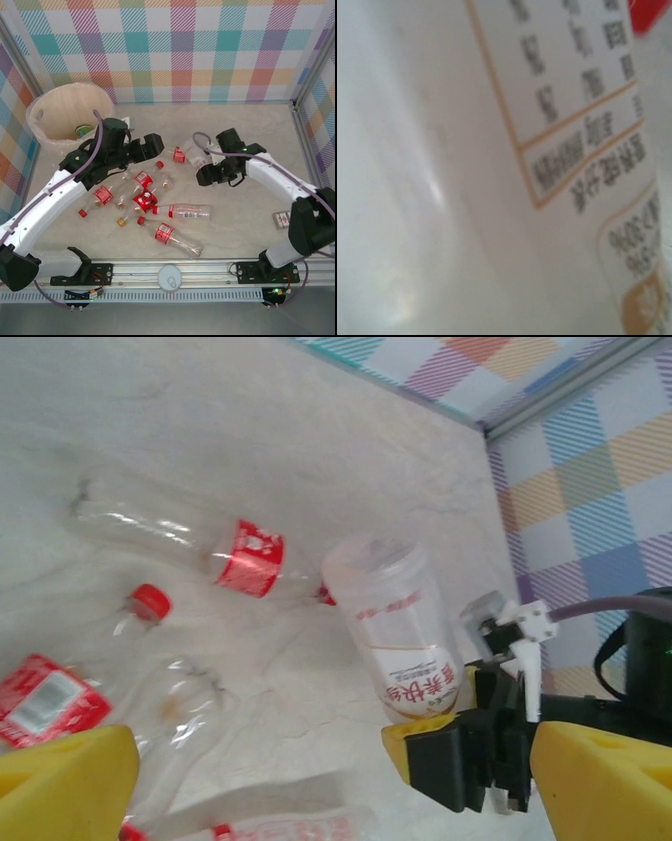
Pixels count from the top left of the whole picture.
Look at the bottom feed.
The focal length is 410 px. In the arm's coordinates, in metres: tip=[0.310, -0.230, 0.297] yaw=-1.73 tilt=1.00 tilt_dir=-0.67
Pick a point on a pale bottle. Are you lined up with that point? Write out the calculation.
Pale bottle: at (394, 632)
Where the gripper would land if lowered vertically: (104, 748)
Gap right in the image: about 0.124 m
Gap up in the image: about 0.068 m
Image right, in the arm's axes = (cos(yaw), sin(yaw)) = (cos(-1.73), sin(-1.73)) = (-0.159, -0.987)
Image up, in the arm's axes = (-sin(yaw), cos(yaw)) = (0.987, -0.159)
Move = gap right * image right + gap up * image up = 0.124 * (-0.159, -0.987) + 0.068 * (0.987, -0.159) = (0.047, -0.133) m
Goal = tip + move = (0.310, -0.230) + (0.047, -0.133) = (0.357, -0.363) m
Distance to move = sqrt(0.047^2 + (-0.133)^2) = 0.141 m
Lined up (within 0.02 m)? 0.141 >= 0.02, so no
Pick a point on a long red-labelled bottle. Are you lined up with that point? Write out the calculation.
Long red-labelled bottle: at (179, 538)
Where the gripper would land if lowered vertically: (104, 748)
Gap right in the image: about 0.029 m
Gap up in the image: about 0.176 m
Image right, in the arm's axes = (cos(yaw), sin(yaw)) = (cos(-1.73), sin(-1.73)) = (-0.159, -0.987)
Image up, in the arm's axes = (-sin(yaw), cos(yaw)) = (0.987, -0.159)
Move = gap right * image right + gap up * image up = 0.029 * (-0.159, -0.987) + 0.176 * (0.987, -0.159) = (0.169, -0.057) m
Goal = tip + move = (0.310, -0.230) + (0.169, -0.057) = (0.479, -0.287) m
Distance to move = sqrt(0.169^2 + (-0.057)^2) = 0.178 m
Lined up (within 0.02 m)? 0.178 >= 0.02, so no
